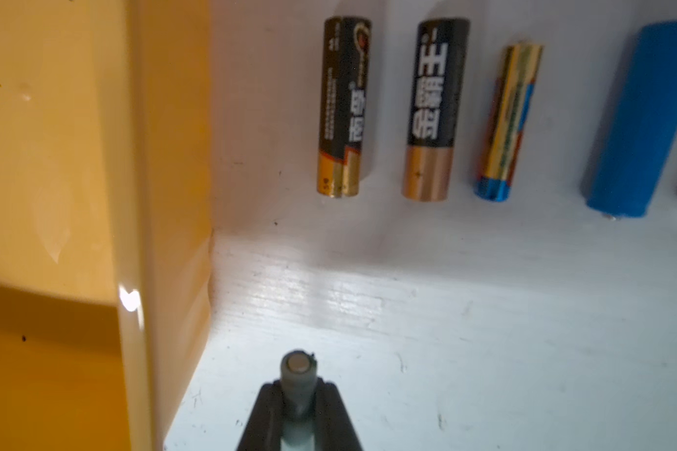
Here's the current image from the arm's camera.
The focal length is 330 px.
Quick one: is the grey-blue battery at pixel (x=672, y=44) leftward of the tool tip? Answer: no
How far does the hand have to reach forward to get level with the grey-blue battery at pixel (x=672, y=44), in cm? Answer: 3.0
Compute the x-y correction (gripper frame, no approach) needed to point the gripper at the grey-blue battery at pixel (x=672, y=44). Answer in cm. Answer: right 9.5 and up 8.6
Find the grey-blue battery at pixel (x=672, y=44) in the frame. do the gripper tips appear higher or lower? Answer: lower
